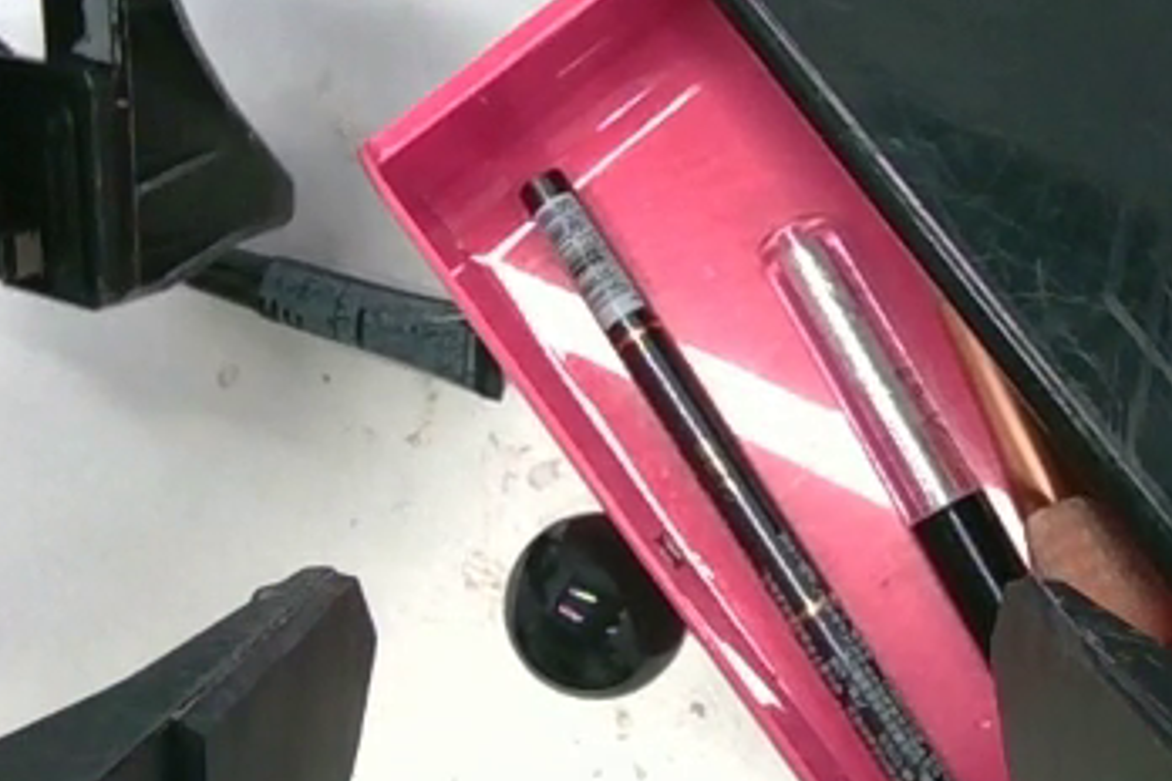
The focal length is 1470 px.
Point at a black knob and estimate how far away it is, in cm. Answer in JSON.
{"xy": [594, 600], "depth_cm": 23.2}
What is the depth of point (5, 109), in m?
0.295
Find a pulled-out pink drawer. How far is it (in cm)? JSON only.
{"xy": [580, 82], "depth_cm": 26.3}
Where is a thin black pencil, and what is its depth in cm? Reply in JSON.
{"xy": [739, 506], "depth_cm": 25.1}
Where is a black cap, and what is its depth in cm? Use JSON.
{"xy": [968, 553], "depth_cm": 24.0}
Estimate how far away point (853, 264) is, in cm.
25.6
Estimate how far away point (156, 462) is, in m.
0.422
